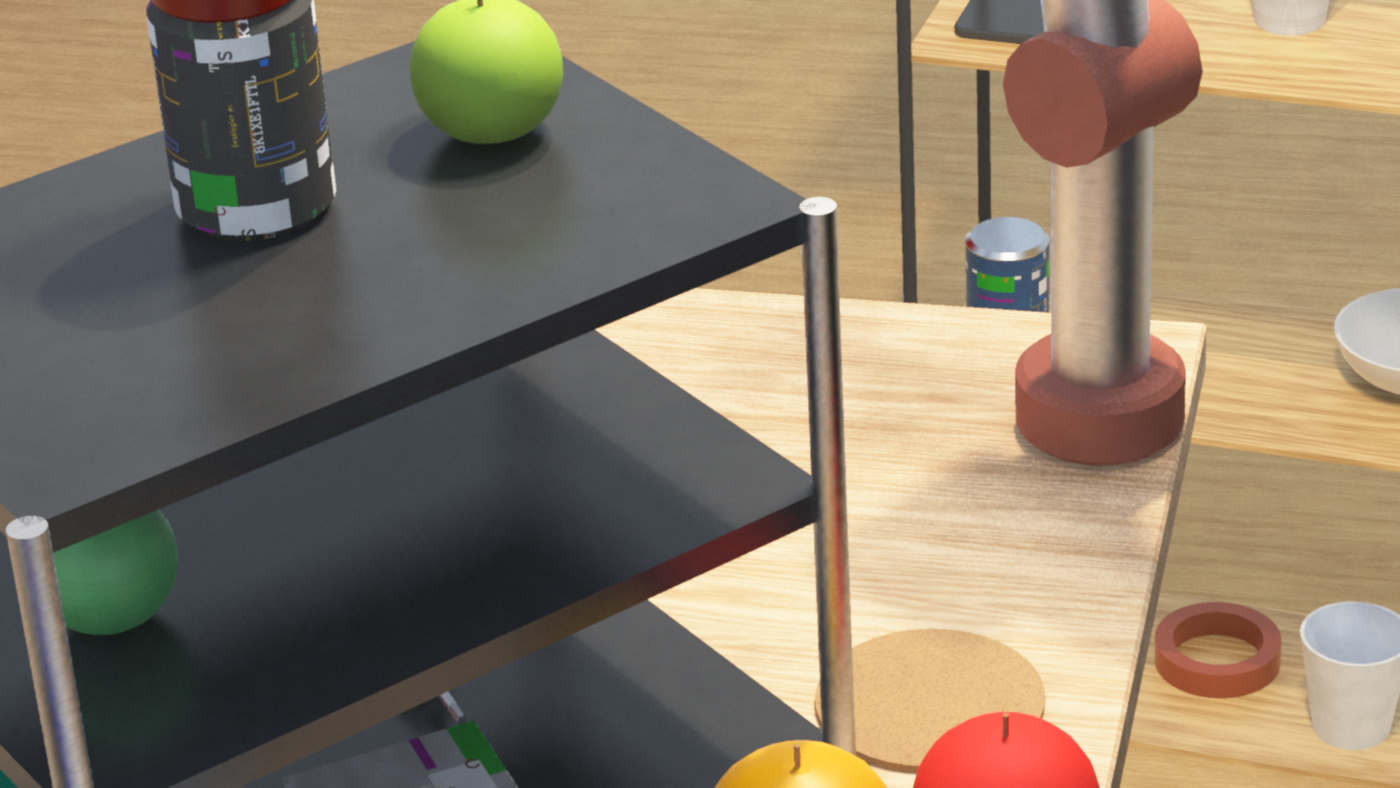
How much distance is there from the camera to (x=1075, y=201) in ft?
5.539

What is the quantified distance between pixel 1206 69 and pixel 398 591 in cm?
136.2

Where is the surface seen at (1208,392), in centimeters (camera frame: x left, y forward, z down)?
(-40.2, 284.7, -0.1)

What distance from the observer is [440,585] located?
142.9 cm

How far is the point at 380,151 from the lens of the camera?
1464 mm

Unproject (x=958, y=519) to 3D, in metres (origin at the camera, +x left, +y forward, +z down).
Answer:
(-0.123, 1.710, 0.060)

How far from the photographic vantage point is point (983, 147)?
2.968m

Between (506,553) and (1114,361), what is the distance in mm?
404

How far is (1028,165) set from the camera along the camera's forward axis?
383.4 centimetres

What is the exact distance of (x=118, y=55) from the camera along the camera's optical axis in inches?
164.42

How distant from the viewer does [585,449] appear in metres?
1.509

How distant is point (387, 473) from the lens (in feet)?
4.925

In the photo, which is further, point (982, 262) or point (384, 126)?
point (982, 262)

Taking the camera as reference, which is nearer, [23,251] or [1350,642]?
[23,251]

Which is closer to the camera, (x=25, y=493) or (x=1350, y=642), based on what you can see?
(x=25, y=493)

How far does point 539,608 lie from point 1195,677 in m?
1.670

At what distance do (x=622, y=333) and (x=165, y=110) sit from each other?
20.50 inches
